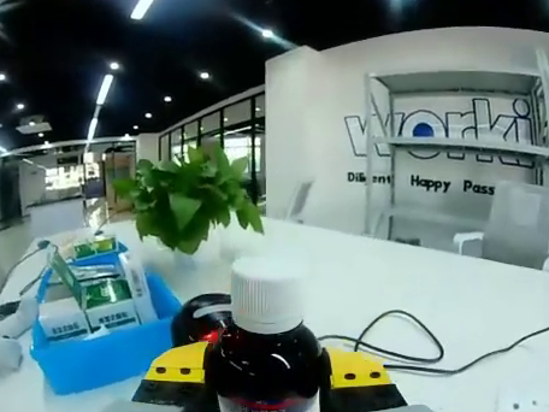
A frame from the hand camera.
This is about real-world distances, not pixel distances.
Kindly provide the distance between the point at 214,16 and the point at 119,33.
3.8 feet.

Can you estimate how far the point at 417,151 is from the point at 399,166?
0.8 feet.

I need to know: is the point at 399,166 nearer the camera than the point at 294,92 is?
Yep.

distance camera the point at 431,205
6.7 feet.

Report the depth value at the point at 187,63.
10.7 feet.

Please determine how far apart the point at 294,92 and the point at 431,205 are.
6.6 feet.

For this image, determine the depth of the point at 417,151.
6.8 feet.

